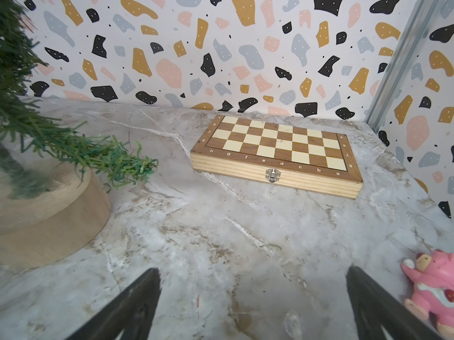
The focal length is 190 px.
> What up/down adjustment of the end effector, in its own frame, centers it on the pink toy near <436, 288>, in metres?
0.071 metres down
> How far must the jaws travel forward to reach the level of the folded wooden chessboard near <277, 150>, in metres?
0.206 metres
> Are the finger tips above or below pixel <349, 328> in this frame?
above
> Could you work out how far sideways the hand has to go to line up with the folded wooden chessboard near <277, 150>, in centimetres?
3.4 centimetres to the right
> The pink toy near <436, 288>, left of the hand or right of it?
right
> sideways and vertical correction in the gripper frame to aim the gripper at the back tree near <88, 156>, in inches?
4.8 inches to the left / 1.3 inches up
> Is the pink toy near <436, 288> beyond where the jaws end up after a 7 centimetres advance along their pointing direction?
no
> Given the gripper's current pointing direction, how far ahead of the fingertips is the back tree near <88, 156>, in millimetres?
66 millimetres
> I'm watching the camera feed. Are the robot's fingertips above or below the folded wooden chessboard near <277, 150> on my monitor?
below
